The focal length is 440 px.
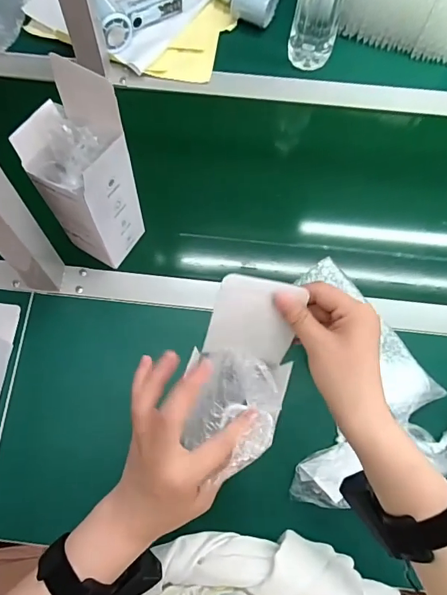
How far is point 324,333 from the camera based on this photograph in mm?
323

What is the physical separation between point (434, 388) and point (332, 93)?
18.70 inches

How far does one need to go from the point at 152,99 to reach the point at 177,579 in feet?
2.196

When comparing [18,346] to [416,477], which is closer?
[416,477]

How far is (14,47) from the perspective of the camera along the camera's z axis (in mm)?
715

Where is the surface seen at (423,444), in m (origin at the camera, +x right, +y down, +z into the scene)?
(0.229, 0.170, 0.508)

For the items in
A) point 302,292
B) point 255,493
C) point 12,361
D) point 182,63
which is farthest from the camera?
point 182,63

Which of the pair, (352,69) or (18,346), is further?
(352,69)

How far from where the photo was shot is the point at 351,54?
0.756 meters

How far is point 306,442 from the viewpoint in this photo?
50.9cm

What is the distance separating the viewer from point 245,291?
33.5cm

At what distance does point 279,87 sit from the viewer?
2.396 ft

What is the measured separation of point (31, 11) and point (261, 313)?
2.183 ft

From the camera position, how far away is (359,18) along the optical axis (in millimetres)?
717

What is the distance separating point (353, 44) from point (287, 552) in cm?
74.0

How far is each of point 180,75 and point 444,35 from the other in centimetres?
39.4

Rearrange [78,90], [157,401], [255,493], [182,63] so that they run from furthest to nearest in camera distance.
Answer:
[182,63], [255,493], [78,90], [157,401]

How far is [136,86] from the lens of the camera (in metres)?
0.708

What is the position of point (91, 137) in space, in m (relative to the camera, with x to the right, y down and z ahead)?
(-0.129, -0.154, 0.441)

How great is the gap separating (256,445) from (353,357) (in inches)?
3.63

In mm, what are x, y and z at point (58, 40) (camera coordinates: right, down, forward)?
(-254, -390, 705)

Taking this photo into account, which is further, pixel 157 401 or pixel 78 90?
pixel 78 90

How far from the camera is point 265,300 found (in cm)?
34.1
